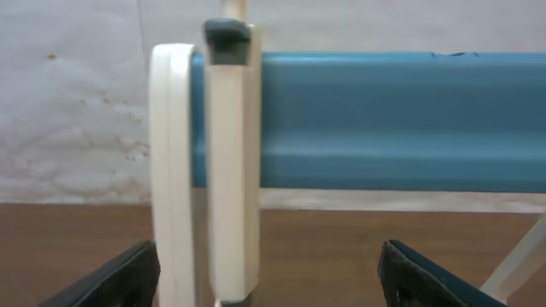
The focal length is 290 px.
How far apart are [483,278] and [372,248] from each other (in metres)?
0.132

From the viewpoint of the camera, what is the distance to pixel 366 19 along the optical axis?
0.392 meters

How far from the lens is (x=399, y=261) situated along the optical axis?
0.083 meters

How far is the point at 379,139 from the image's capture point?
0.145m

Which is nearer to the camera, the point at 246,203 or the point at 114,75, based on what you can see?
the point at 246,203

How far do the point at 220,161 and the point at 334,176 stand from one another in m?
0.059

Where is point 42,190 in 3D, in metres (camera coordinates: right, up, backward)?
(-0.406, -0.065, -0.493)

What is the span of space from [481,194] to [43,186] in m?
0.748

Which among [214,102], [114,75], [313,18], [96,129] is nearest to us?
[214,102]

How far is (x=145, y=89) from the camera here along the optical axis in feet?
1.406

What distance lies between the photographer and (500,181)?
143 mm

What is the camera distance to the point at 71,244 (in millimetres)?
406

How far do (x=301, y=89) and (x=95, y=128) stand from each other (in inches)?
16.85

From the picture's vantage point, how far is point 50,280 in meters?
0.347

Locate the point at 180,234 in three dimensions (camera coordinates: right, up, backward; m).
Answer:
(-0.050, -0.044, -0.154)

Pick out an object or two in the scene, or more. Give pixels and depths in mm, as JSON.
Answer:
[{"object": "dark cap", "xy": [227, 44], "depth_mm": 120}]

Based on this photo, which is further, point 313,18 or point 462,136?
point 313,18

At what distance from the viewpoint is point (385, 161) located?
0.145 m
